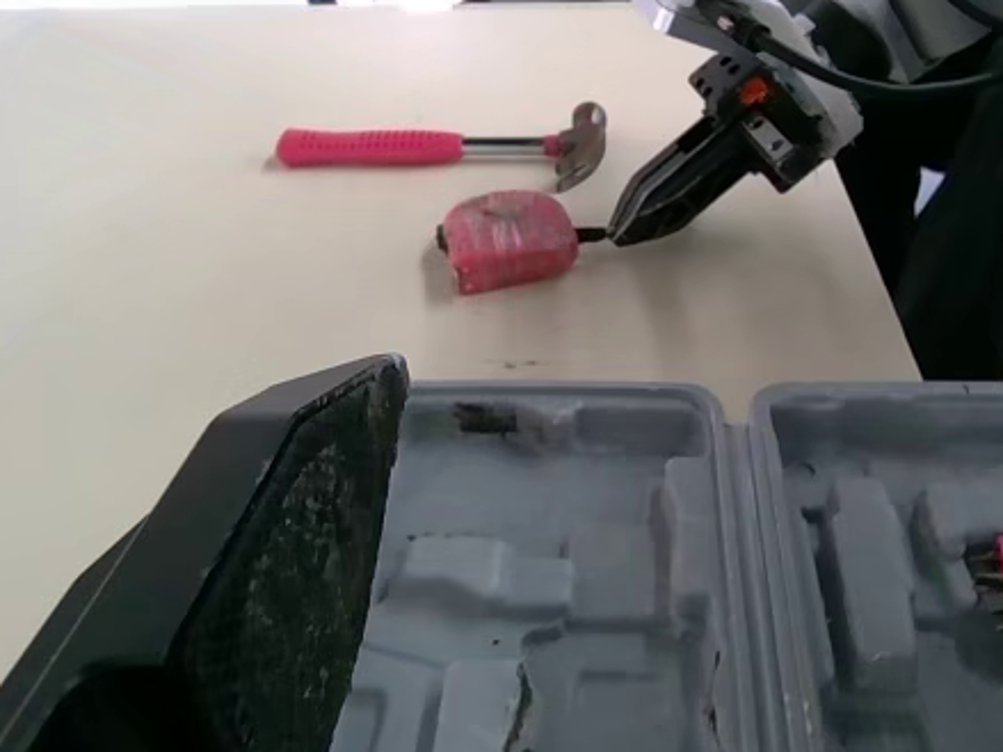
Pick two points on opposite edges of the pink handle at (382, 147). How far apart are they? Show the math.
Physical size ~ 10.7 cm
Opposite edges: (277, 147), (462, 147)
Size in the image = 462 - 277 = 185 px
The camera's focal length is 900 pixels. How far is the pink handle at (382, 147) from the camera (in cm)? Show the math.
Distance from the camera = focal length * physical size / size in the image = 900 * 10.7 / 185 = 52.1 cm
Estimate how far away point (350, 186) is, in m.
0.492
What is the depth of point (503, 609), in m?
0.244
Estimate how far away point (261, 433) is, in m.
0.071
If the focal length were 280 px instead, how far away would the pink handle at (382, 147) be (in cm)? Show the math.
Distance from the camera = focal length * physical size / size in the image = 280 * 10.7 / 185 = 16.2 cm
